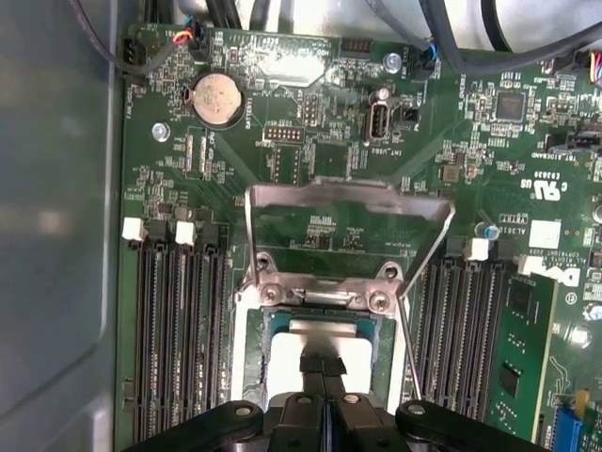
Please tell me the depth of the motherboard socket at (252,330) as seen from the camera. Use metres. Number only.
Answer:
0.17
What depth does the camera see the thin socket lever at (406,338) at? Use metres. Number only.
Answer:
0.17
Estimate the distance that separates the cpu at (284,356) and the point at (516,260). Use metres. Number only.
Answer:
0.10
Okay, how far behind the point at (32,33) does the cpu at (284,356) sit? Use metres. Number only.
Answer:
0.05
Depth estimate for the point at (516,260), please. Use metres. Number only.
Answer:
0.15
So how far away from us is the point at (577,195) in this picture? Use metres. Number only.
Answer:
0.16
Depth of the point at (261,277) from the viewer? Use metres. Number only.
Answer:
0.16
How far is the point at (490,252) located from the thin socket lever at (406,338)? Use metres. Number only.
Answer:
0.05
